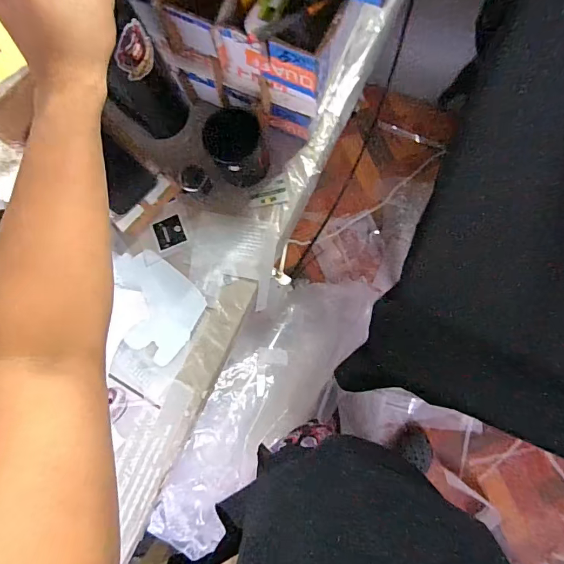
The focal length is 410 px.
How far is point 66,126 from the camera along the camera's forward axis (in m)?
0.301

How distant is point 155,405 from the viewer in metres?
0.617

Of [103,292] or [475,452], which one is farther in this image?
[475,452]

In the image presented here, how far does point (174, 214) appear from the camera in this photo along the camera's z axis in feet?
2.114

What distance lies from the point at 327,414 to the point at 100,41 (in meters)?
0.979

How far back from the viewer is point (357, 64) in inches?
25.52

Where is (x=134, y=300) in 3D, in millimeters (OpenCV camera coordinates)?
(-231, 30, 639)

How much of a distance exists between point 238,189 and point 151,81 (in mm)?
193

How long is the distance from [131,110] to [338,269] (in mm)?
995

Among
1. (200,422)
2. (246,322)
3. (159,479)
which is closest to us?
(159,479)

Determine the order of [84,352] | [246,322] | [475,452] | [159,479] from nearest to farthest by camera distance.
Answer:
[84,352] < [159,479] < [246,322] < [475,452]

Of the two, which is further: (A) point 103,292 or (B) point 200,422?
(B) point 200,422

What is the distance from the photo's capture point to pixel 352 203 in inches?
56.86

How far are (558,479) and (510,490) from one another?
19.6cm

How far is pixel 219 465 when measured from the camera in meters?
0.708

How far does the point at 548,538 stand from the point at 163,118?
1528 millimetres

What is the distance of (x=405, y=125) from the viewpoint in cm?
136.8

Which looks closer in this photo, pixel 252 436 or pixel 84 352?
pixel 84 352

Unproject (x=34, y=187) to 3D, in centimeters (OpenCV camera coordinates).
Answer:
(-18.0, -6.9, 29.7)

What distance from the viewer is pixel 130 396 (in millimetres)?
623

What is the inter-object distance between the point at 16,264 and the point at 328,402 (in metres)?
0.922

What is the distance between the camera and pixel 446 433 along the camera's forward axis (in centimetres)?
132.7

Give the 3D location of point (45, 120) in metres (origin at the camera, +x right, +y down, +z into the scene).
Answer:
(-0.171, -0.117, 0.295)
